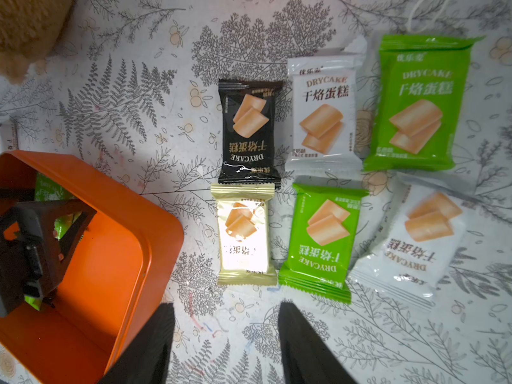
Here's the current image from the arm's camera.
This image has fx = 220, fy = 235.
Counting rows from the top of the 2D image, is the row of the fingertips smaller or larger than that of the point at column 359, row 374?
smaller

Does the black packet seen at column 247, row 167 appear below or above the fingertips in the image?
above

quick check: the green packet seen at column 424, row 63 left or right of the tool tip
right

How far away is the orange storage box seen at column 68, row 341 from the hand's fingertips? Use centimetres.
26.4 centimetres

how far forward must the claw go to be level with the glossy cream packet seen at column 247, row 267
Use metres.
0.076 metres

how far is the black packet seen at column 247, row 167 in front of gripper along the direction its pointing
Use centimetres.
10.5 centimetres

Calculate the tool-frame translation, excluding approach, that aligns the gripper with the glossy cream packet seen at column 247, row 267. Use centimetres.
right by 1.7 centimetres, down by 4.9 centimetres

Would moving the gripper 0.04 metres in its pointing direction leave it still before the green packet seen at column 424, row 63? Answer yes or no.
yes

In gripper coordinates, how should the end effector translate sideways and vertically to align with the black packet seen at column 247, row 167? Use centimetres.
right by 1.6 centimetres, up by 2.6 centimetres

